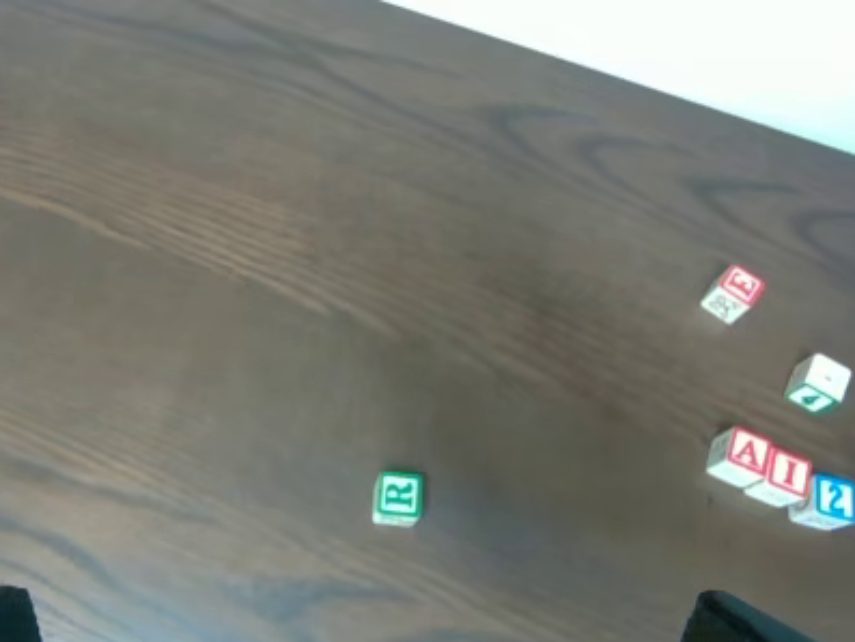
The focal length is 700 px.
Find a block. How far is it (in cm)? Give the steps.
Pixel: (733, 294)
Edges: (718, 317), (748, 272)
Size in the image = sqrt((748 - 718)^2 + (317 - 272)^2) = 54 px
True size: about 4.1 cm
Distance = focal length * true size / size in the image = 700 * 4.1 / 54 = 53.1 cm
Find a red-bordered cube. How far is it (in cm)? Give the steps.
Pixel: (782, 487)
Edges: (771, 505), (792, 456)
Size in the image = sqrt((792 - 771)^2 + (505 - 456)^2) = 53 px
True size: about 3.9 cm
Distance = focal length * true size / size in the image = 700 * 3.9 / 53 = 51.5 cm
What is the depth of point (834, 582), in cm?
49.8
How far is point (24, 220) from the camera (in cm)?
57.2
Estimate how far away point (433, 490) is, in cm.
50.6
